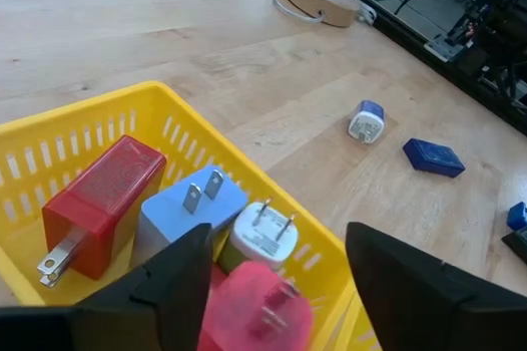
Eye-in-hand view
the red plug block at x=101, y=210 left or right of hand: Left.
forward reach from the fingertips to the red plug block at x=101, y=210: 1 inch.
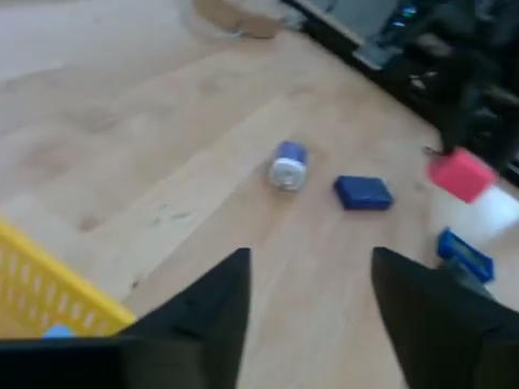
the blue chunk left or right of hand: Right.
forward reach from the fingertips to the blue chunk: 9 inches.
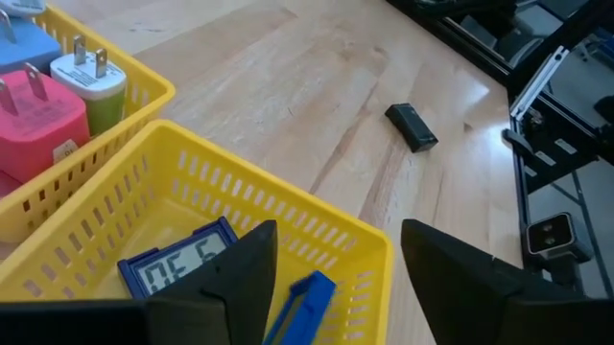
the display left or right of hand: Left.
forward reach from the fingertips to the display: 2 inches.
